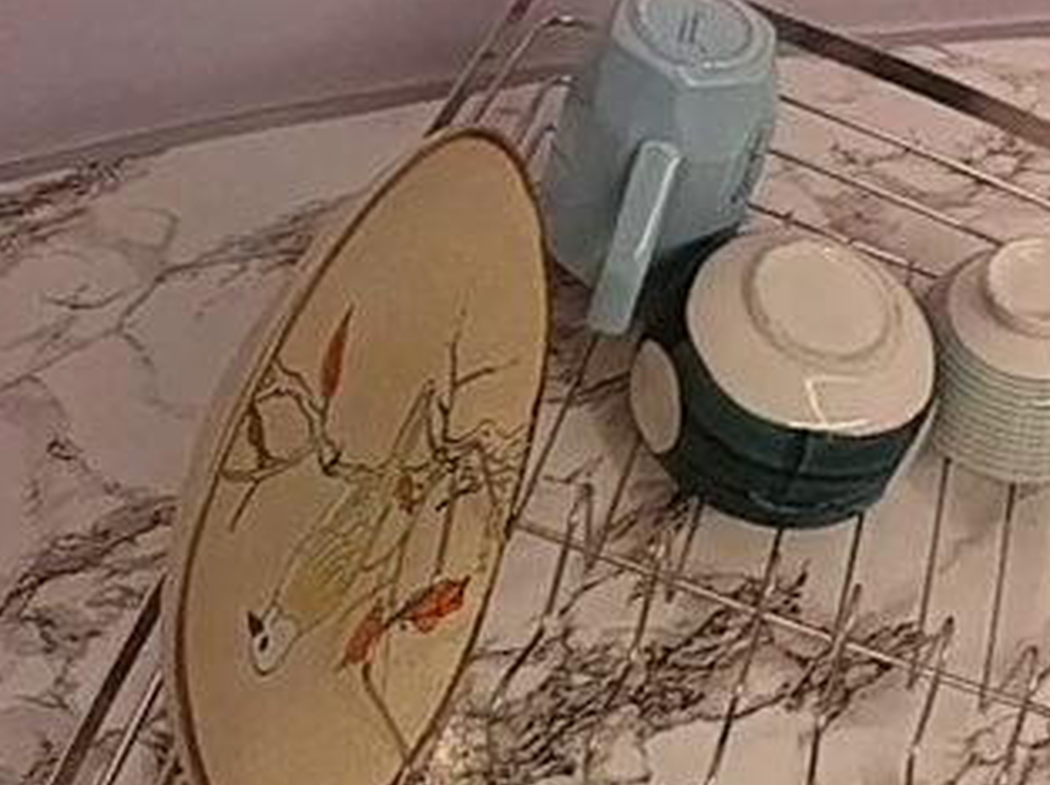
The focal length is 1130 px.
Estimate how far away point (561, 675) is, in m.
0.386
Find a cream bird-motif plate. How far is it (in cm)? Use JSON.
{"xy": [360, 461], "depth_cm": 28.9}
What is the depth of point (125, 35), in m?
0.467
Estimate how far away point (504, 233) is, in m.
0.321
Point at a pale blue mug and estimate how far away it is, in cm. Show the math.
Position in the image: (665, 125)
Edges: (559, 127), (750, 190)
Apparent size = sqrt((750 - 559)**2 + (190 - 127)**2) = 201 px
Physical size ~ 7.4 cm
Distance = focal length * physical size / apparent size = 1130 * 7.4 / 201 = 41.6 cm
